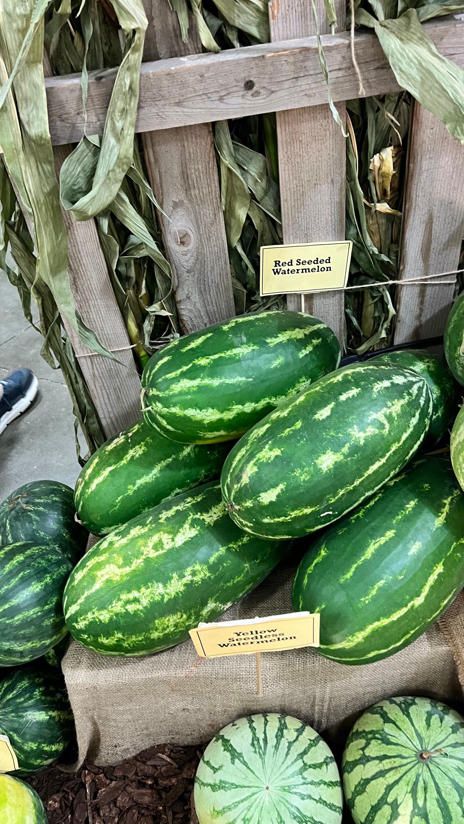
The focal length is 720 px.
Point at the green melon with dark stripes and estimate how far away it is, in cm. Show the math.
Position in the image: (164, 576)
Opposite edges: (69, 627), (275, 541)
Size in pixels = sqrt((275 - 69)^2 + (627 - 541)^2) = 223 px
True size ≈ 39.1 cm
Distance from the camera = focal length * true size / size in pixels = 720 * 39.1 / 223 = 126.2 cm
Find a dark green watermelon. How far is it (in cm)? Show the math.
Position in the image: (435, 386)
Opposite edges: (412, 349), (450, 426)
Size in pixels = sqrt((450 - 412)^2 + (426 - 349)^2) = 86 px
True size ≈ 16.0 cm
Distance from the camera = focal length * true size / size in pixels = 720 * 16.0 / 86 = 134.0 cm
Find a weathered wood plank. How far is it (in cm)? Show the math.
Position in the image: (103, 324)
Opposite edges: (61, 146), (123, 427)
Size in pixels = sqrt((123 - 61)^2 + (427 - 146)^2) = 288 px
True size ≈ 59.5 cm
Distance from the camera = focal length * true size / size in pixels = 720 * 59.5 / 288 = 148.8 cm
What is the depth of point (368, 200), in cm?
141.0
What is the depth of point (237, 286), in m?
1.48
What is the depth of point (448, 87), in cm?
116.3
